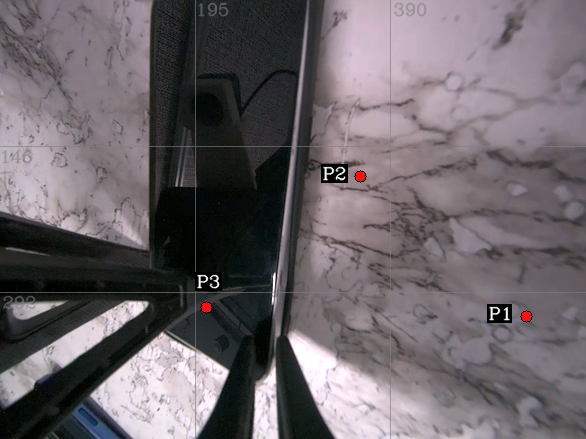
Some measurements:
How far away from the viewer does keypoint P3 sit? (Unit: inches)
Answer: Roughly 4.6 inches
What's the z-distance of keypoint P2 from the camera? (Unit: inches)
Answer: Roughly 3.6 inches
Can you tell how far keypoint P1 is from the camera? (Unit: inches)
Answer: Roughly 3.4 inches
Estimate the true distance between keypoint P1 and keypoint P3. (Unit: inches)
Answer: Roughly 4.7 inches
